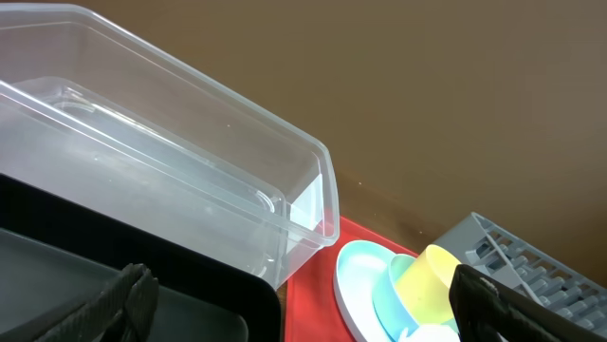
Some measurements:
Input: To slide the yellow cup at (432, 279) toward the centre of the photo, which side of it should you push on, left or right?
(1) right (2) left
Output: (1)
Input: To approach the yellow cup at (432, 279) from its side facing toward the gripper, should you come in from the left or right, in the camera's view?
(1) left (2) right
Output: (1)
